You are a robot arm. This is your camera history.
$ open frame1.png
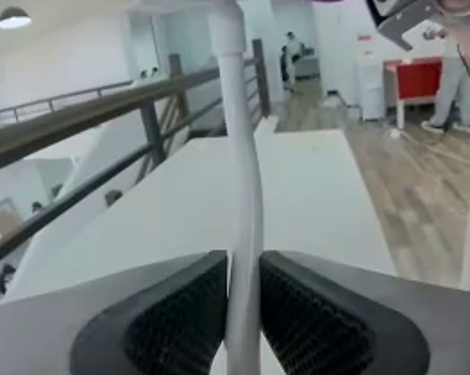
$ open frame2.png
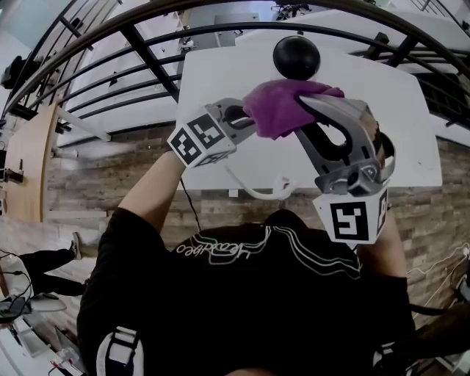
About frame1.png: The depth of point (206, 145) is 1.1 m.
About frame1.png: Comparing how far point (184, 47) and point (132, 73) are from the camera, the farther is point (184, 47).
